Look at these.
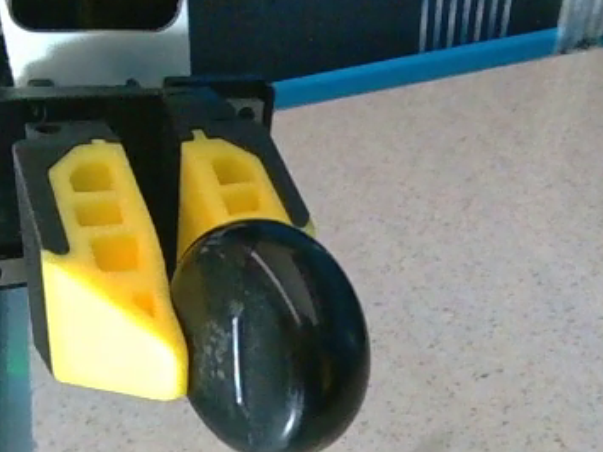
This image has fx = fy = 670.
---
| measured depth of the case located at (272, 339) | 12 centimetres. |
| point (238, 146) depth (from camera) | 18 centimetres. |
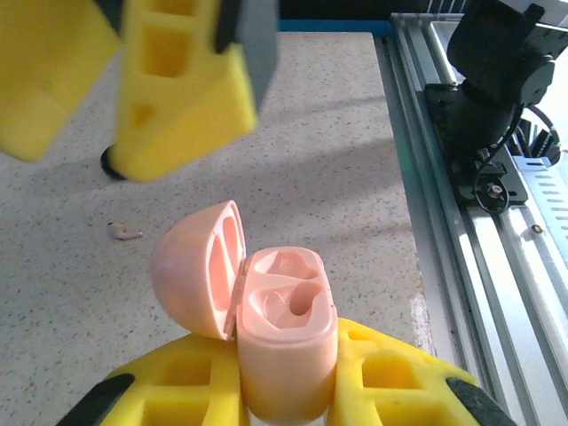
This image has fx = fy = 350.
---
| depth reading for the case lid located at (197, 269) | 6 centimetres. |
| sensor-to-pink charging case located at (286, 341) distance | 6 centimetres. |
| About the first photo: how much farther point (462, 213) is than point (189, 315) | 45 centimetres. |
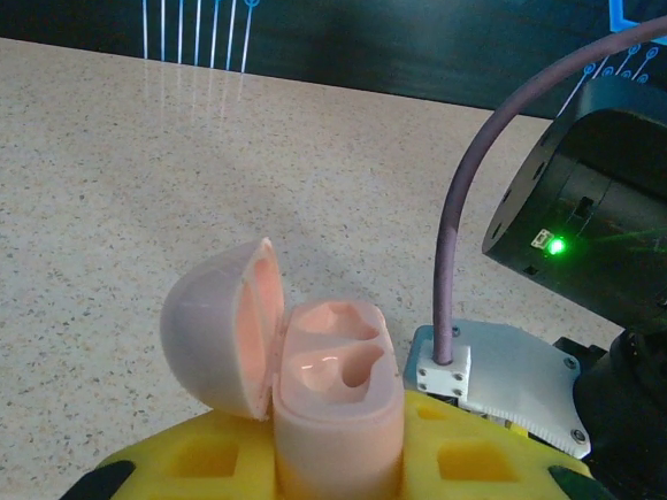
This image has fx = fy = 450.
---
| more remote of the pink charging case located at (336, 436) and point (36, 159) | Point (36, 159). |
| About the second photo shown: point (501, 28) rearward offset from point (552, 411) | 4 centimetres. |
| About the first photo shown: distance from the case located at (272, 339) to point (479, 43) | 82 centimetres. |
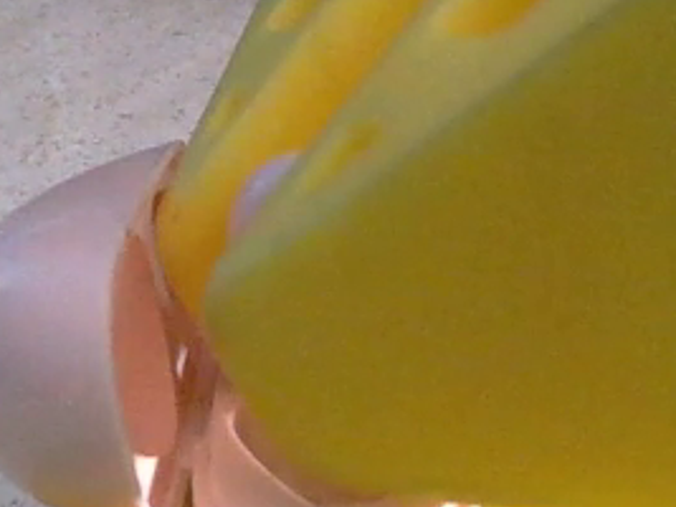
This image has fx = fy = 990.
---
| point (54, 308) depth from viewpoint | 6 centimetres. |
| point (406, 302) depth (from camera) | 5 centimetres. |
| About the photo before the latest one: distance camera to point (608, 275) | 14 centimetres. |
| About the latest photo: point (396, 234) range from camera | 5 centimetres. |
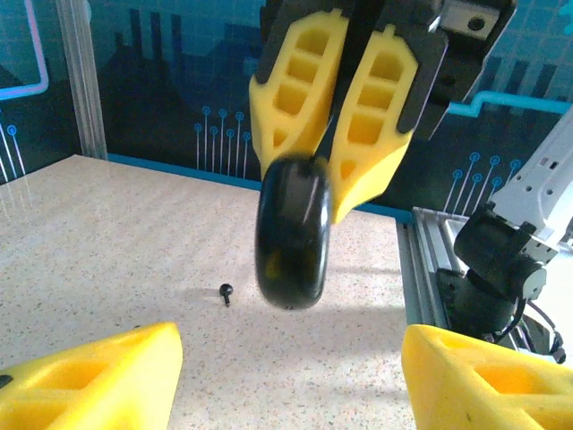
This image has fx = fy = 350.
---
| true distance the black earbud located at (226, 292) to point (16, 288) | 25 centimetres. |
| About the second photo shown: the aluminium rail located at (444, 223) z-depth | 35 centimetres. |
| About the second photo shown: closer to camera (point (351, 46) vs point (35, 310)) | Point (35, 310). |
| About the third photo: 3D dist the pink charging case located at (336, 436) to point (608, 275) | 12 centimetres. |
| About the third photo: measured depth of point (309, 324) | 9 centimetres. |
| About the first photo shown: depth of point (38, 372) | 46 centimetres. |
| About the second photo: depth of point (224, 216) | 8 centimetres. |
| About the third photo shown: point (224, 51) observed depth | 53 centimetres. |
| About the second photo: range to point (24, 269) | 32 centimetres. |
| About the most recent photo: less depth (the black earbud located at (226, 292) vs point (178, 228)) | The black earbud located at (226, 292). |
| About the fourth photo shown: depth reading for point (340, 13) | 8 centimetres. |
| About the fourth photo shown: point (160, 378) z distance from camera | 7 centimetres. |
